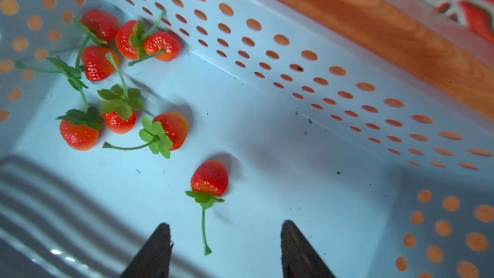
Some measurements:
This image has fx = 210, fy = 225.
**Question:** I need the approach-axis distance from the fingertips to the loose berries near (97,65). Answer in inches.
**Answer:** 3.3 inches

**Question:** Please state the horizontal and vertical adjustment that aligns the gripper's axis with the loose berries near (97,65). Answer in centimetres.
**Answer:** left 9.3 centimetres; up 4.9 centimetres

